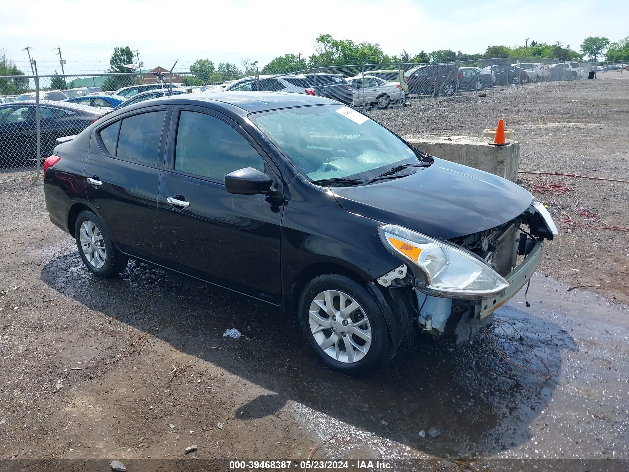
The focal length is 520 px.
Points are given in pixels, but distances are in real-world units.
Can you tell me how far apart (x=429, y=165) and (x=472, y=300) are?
1.62 m

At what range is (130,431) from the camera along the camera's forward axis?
3092 mm

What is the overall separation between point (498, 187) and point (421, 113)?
1679 centimetres

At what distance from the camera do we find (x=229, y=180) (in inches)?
136

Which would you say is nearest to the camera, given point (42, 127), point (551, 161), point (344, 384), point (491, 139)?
point (344, 384)

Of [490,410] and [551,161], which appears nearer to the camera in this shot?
[490,410]

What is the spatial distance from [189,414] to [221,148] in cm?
196

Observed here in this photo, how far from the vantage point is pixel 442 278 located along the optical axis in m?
3.03

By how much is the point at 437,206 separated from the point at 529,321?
1536mm

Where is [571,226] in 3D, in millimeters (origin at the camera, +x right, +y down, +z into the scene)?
(3111, -111, 6246)

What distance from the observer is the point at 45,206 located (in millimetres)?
8102

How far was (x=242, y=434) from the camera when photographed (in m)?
3.01

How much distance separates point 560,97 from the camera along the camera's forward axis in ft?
81.9

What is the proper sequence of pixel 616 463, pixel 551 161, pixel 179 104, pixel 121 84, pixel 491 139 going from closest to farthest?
1. pixel 616 463
2. pixel 179 104
3. pixel 491 139
4. pixel 551 161
5. pixel 121 84

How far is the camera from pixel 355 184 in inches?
145

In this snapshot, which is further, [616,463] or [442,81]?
[442,81]

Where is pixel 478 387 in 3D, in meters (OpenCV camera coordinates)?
(1.07, 0.99, 3.37)

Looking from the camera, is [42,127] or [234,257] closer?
[234,257]

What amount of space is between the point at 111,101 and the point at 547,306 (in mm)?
16545

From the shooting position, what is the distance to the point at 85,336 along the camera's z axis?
13.9 feet

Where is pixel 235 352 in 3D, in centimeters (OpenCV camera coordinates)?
(-59, 88, 387)

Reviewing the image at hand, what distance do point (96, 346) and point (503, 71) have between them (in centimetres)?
3390

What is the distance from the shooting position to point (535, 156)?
10.5m
